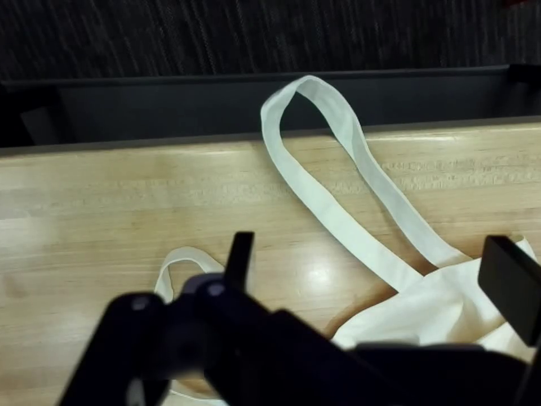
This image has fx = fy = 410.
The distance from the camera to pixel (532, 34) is 122.9cm.
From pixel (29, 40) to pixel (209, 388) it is 112.8cm.
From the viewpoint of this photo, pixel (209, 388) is 44.0cm away.
